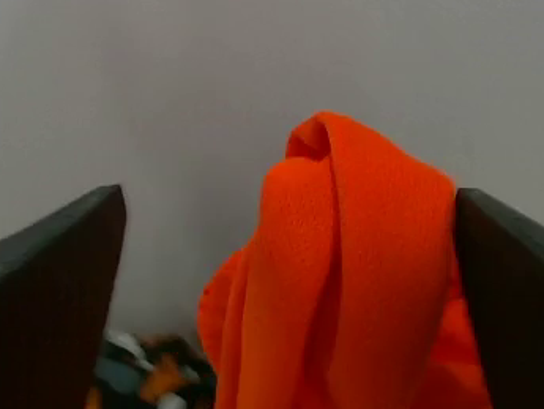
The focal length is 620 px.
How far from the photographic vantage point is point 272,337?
13.3 cm

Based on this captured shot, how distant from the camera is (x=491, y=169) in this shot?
1.696 ft

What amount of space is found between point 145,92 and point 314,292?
10.00 inches

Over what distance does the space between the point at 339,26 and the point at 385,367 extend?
0.885ft

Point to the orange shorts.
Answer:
[358,324]

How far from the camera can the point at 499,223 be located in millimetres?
112

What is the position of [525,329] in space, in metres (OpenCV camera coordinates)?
(0.041, 0.020, 0.101)

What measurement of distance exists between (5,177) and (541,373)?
0.343 metres

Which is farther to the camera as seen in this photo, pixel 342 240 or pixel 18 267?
pixel 342 240

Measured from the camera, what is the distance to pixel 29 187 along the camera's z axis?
380mm

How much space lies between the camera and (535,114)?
19.02 inches

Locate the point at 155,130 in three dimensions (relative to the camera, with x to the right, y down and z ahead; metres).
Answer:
(-0.073, -0.049, 0.376)

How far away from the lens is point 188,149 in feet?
1.296

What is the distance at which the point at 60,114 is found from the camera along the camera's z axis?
0.347m

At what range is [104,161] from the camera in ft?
1.256

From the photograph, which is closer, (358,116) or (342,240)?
(342,240)

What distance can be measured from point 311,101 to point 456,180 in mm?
179
